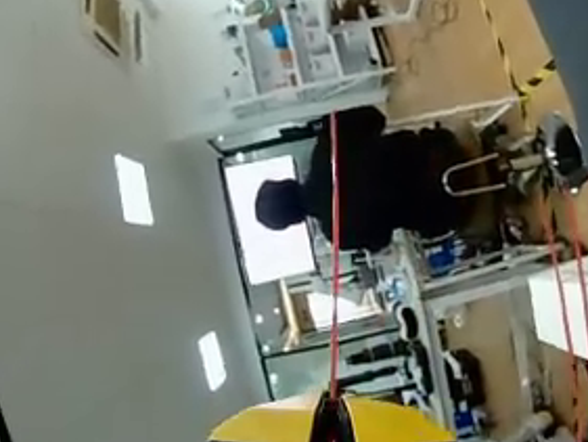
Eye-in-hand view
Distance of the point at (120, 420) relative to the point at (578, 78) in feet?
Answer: 10.0 feet
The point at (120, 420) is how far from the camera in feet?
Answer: 8.5 feet
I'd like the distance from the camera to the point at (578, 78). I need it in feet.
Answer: 1.2 feet
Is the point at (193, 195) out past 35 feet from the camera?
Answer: no
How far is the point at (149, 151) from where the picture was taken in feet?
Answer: 14.0 feet
